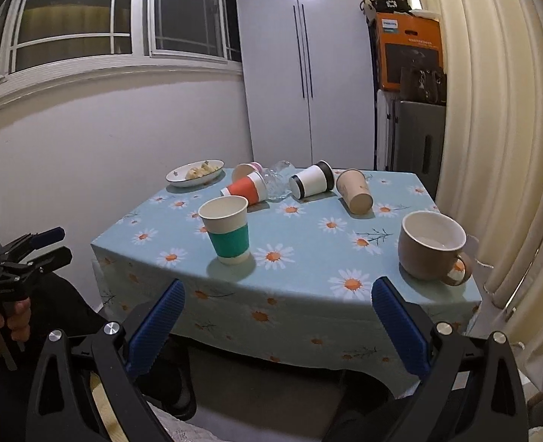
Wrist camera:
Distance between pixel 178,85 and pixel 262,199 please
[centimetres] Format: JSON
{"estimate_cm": 97.2}
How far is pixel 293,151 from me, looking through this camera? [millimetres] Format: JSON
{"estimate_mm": 1831}
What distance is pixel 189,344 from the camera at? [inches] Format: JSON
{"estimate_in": 26.2}
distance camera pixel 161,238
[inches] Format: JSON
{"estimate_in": 17.8}
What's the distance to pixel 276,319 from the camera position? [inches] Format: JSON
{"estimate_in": 13.0}
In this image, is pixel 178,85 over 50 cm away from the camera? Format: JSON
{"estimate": true}
